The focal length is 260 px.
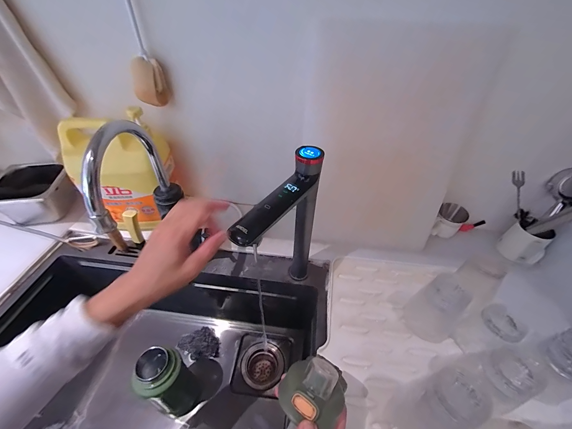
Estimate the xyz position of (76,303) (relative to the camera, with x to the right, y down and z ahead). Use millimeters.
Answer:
(-209, 88, 259)

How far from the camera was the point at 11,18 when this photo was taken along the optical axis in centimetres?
52.2

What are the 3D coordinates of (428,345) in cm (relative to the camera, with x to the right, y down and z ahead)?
(26.6, 24.6, 48.5)

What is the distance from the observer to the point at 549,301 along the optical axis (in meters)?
0.523

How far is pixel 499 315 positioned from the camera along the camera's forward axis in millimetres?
442

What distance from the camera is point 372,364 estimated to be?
458mm

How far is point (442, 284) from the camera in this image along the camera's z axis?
44.9 cm

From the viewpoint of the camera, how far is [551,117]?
58.0 cm

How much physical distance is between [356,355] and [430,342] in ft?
0.484

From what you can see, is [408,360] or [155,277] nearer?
[155,277]

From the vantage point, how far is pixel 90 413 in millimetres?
580

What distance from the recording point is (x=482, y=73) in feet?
1.582

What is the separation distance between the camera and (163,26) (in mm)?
505

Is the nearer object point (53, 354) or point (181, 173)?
point (53, 354)

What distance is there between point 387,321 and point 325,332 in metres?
0.128

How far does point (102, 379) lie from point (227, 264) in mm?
401

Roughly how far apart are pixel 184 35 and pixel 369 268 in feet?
2.079

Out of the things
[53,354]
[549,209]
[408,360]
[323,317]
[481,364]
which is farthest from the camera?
[549,209]

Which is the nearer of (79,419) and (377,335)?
(377,335)

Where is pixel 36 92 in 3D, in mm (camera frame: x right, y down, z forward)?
(-533, -261, 560)

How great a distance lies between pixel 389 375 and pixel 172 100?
27.76 inches

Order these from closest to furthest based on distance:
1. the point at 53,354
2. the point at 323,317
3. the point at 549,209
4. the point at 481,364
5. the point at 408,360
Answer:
the point at 53,354 < the point at 481,364 < the point at 408,360 < the point at 323,317 < the point at 549,209

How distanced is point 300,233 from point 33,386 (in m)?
0.395
